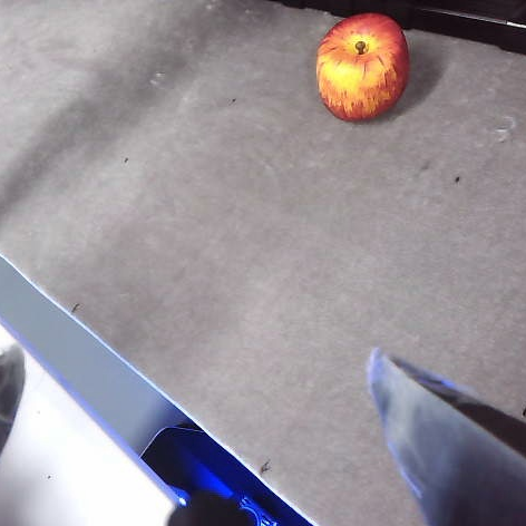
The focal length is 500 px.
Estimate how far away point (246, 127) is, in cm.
46.3
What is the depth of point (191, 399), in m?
0.379
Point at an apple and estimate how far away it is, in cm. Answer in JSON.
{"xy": [361, 66], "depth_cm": 36.4}
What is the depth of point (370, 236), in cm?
37.6
